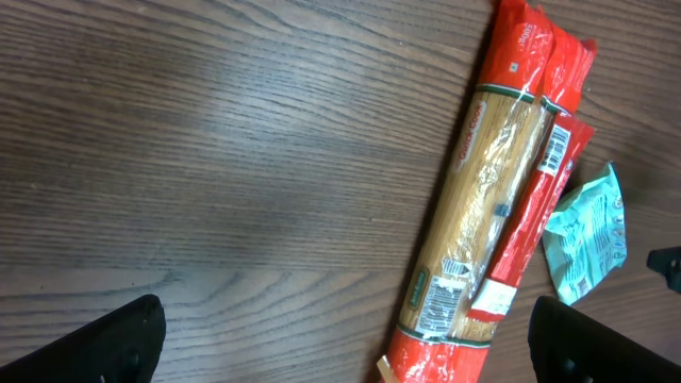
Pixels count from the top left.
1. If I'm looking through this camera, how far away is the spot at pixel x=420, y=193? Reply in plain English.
10.0 inches.
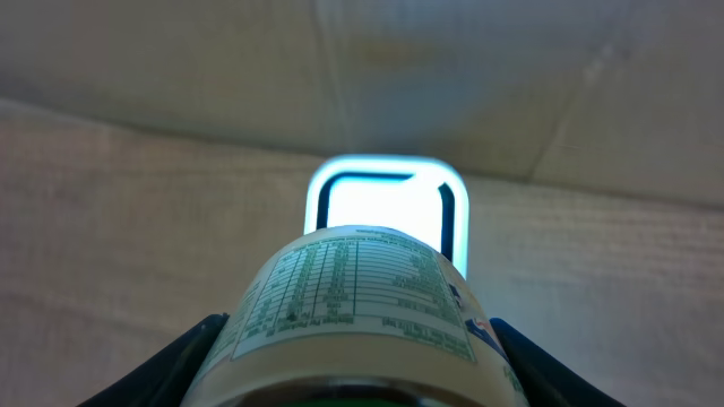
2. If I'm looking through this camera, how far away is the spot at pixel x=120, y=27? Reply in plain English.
9.9 inches.
